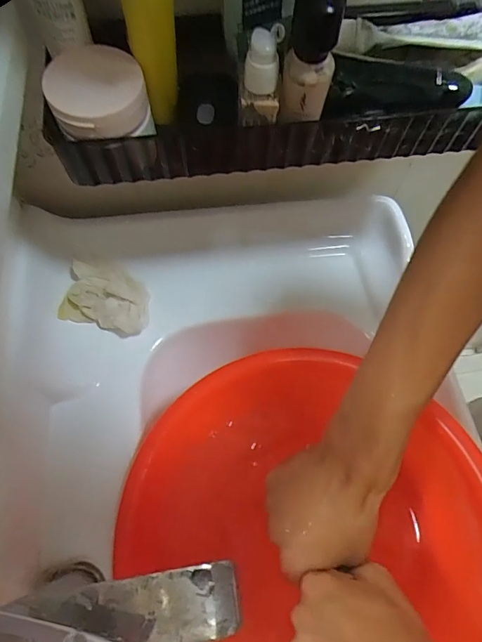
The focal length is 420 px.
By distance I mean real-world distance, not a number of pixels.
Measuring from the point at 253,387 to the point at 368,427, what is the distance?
15.6cm

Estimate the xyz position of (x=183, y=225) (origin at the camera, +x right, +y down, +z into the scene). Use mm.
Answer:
(-71, -117, 515)

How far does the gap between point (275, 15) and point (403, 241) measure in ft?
1.038

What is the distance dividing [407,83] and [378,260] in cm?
24.8

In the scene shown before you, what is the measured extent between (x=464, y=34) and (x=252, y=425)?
40.0 cm

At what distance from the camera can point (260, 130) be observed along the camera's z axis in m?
0.315

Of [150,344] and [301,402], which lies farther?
[150,344]

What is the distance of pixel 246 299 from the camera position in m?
0.518

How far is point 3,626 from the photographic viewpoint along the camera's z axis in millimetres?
217

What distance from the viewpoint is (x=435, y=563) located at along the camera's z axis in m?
0.368

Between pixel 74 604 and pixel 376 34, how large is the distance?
464 millimetres

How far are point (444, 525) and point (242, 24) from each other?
1.461 ft

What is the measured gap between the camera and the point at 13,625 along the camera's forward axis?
0.219 meters

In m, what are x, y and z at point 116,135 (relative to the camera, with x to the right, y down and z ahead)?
(-0.089, -0.132, 0.297)

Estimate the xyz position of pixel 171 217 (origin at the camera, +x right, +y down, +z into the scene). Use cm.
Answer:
(-8.5, -12.7, 51.1)

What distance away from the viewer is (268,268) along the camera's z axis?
52.8 centimetres

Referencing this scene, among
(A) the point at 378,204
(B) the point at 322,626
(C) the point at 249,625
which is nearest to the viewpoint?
(B) the point at 322,626

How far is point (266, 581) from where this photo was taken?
1.336 feet

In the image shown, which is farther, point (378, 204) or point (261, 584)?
point (378, 204)

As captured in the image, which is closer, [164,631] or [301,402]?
[164,631]

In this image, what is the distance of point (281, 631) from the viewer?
37.5cm

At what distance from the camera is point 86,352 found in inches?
18.67

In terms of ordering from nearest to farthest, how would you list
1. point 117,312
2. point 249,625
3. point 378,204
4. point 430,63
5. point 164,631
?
point 164,631, point 430,63, point 249,625, point 117,312, point 378,204
